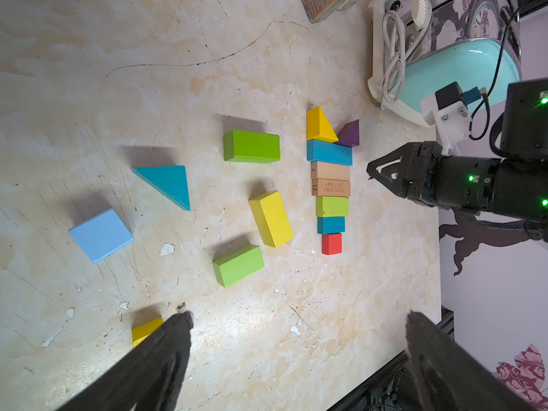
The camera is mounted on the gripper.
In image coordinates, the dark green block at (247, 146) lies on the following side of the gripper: left.
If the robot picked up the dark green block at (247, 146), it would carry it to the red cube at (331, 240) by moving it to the right in the frame.
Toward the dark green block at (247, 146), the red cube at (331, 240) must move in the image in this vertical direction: up.
